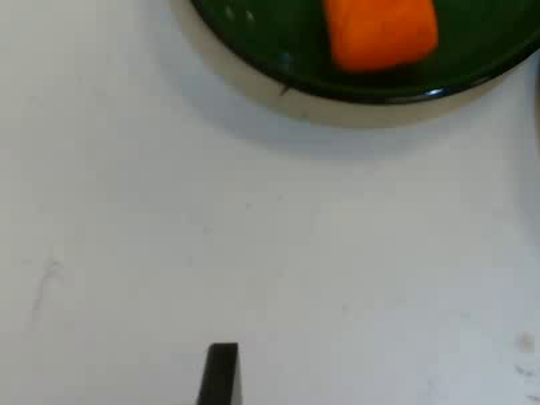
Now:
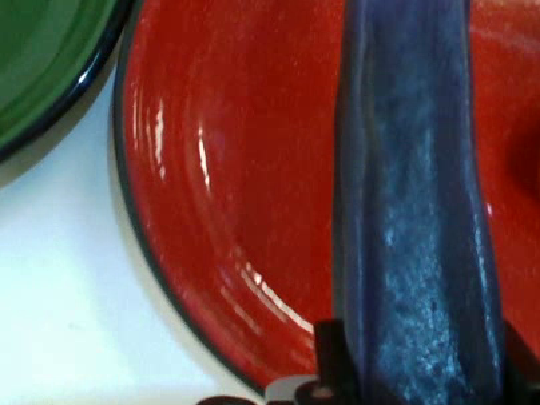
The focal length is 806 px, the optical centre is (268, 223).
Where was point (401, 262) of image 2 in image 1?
out of view
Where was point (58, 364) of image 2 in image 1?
[489, 234]
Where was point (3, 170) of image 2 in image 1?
[460, 95]
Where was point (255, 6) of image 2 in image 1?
out of view
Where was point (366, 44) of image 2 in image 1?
out of view
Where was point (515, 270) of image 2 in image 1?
out of view
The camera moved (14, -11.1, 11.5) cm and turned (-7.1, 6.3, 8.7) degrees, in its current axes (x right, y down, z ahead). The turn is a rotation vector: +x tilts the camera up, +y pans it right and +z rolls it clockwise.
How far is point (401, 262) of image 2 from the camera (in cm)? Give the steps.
Match in image 1: out of view, so can't triangulate
Depth ~ 15.6 cm
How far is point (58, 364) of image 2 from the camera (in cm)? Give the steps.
Match in image 1: (489, 234)
Lens distortion: small
With the camera's turn undone = (489, 234) rotated by (7.1, -6.3, -8.7) degrees = (389, 108)
Shift in x = 389 - 58 = 331 px
Pixels from centre = 389 - 268 = 121 px
Depth = (focal length * move right - pixels from centre * move ahead) / shift = (806 * 14 - 121 * 11.5) / 331 = (11284 - 1391.5) / 331 = 9892.5 / 331 = 29.9 cm
